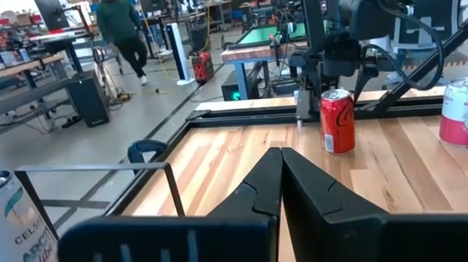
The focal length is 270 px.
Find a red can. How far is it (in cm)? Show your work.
Position in the image: (336, 99)
Endpoints: (335, 89), (338, 153)
Size in the image = sqrt((338 - 335)^2 + (153 - 89)^2) = 64 px
Real size ≈ 13.1 cm
Distance = focal length * real size / size in the image = 270 * 13.1 / 64 = 55.3 cm
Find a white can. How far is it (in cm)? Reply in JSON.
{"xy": [20, 238], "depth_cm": 26.1}
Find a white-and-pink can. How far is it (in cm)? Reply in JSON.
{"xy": [467, 90], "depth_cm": 47.8}
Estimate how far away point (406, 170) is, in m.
0.48
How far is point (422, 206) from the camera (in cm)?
40.6
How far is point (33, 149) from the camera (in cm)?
300.9
